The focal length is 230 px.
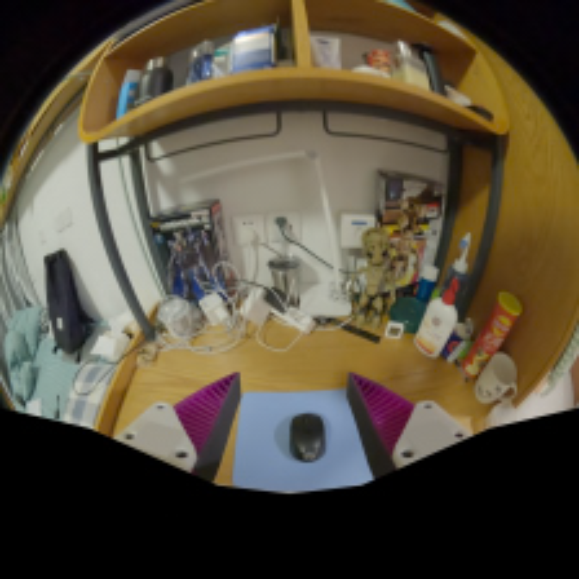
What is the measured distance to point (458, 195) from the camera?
469mm

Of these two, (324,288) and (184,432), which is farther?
(324,288)

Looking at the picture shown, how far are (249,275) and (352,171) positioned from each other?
0.419 meters

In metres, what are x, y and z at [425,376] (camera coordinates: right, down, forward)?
(0.303, 0.195, 0.412)

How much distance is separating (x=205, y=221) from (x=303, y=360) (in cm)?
40.3

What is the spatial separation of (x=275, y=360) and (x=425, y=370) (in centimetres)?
35.0

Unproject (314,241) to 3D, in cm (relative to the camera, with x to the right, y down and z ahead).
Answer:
(6.7, -13.2, 62.1)

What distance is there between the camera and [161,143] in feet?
1.456

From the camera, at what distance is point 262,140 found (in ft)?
1.529

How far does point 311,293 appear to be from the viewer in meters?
0.654

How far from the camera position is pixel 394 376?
429mm

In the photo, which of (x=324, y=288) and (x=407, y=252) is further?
(x=324, y=288)

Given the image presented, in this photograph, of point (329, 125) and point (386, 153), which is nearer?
point (329, 125)

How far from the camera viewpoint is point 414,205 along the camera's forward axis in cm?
47.8

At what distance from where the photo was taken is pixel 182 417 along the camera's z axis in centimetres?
9.0

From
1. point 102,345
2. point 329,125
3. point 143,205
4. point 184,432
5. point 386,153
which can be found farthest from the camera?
point 102,345

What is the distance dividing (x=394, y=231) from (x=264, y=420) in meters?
0.526

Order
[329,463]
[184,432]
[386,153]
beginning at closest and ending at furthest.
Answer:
[184,432], [329,463], [386,153]

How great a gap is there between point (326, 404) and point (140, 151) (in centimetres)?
78.7

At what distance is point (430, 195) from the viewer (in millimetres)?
458

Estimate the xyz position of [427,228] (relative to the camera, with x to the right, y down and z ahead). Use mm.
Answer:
(369, -161, 509)

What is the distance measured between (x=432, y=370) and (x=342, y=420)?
0.244 metres

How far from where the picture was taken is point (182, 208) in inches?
20.37
